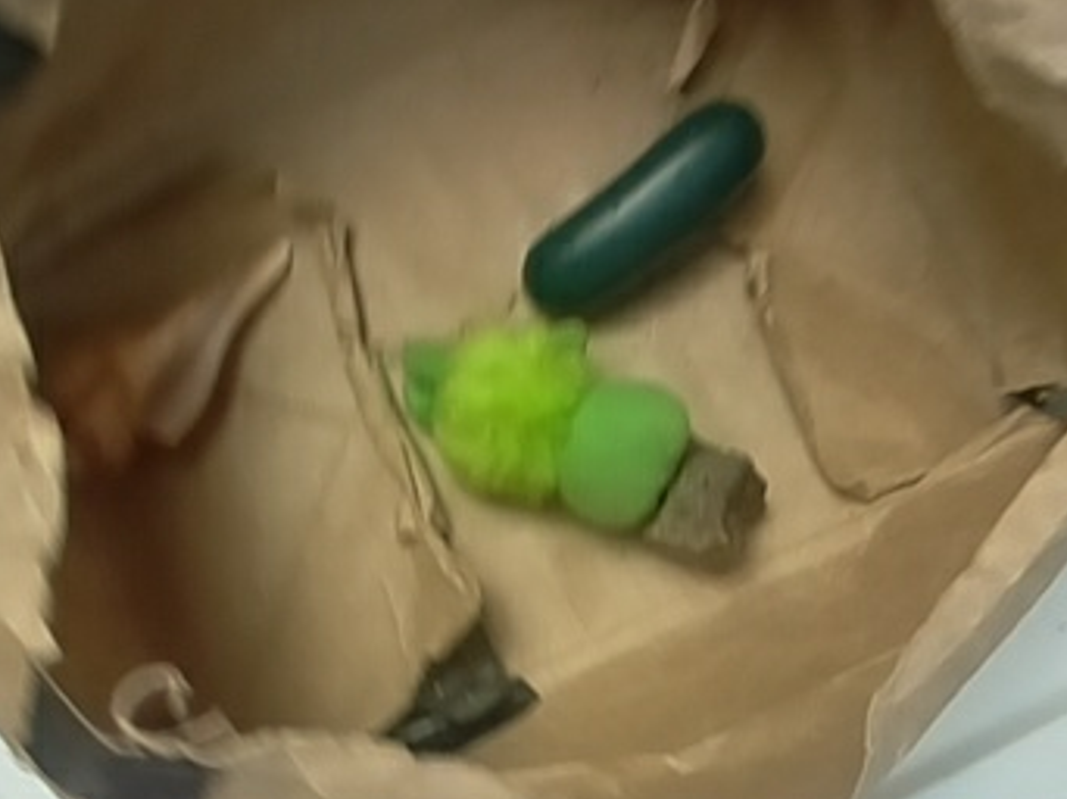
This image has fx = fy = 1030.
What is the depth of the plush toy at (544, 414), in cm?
25.9
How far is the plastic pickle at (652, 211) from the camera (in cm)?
25.2
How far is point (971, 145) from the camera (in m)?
0.262
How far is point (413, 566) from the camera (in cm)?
26.3
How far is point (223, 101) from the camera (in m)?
0.271
